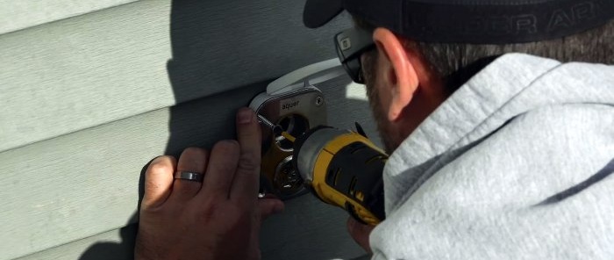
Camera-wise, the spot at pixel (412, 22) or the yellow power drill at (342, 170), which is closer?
The spot at pixel (412, 22)

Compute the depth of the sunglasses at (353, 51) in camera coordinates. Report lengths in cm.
101.4 centimetres

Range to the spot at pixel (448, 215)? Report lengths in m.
0.881 metres

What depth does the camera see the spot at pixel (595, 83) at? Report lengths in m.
0.881 metres

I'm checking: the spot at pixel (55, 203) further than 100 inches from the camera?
No

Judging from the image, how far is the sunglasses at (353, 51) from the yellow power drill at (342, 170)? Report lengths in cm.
13.9 centimetres

